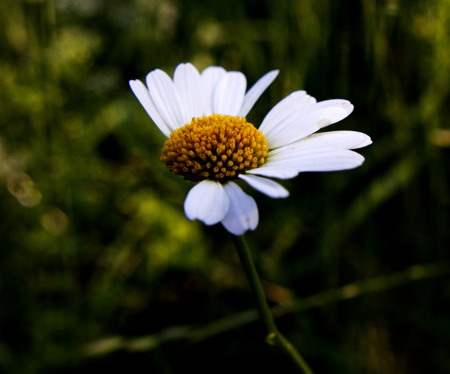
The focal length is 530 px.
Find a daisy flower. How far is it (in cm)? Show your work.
Pixel: (237, 142)
Edges: (147, 113), (361, 161)
Size in the image = √((361 - 147)² + (161 - 113)²) = 219 px
Physical size ≈ 3.5 cm
Distance = focal length × physical size / size in the image = 530 × 3.5 / 219 = 8.5 cm
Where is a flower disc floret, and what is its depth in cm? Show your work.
Pixel: (214, 148)
Edges: (161, 156), (265, 143)
Size in the image = √((265 - 161)² + (156 - 143)²) = 105 px
Physical size ≈ 1.7 cm
Distance = focal length × physical size / size in the image = 530 × 1.7 / 105 = 8.6 cm
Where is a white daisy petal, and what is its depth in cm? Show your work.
Pixel: (324, 142)
Edges: (271, 151), (367, 136)
Size in the image = √((367 - 271)² + (151 - 136)²) = 97 px
Physical size ≈ 1.5 cm
Distance = focal length × physical size / size in the image = 530 × 1.5 / 97 = 8.2 cm
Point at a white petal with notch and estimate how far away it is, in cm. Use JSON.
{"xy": [207, 202], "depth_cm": 7.2}
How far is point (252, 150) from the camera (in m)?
0.08
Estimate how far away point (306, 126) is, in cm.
8.2
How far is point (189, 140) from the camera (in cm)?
8.3
